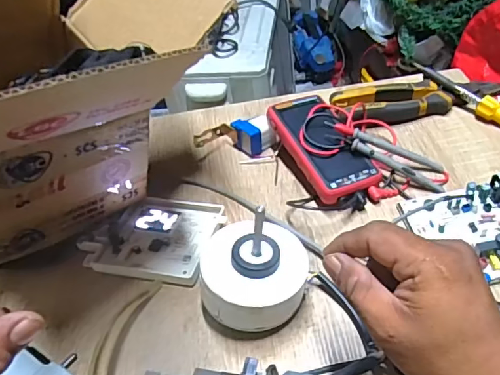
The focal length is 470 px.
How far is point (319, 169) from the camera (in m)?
0.515
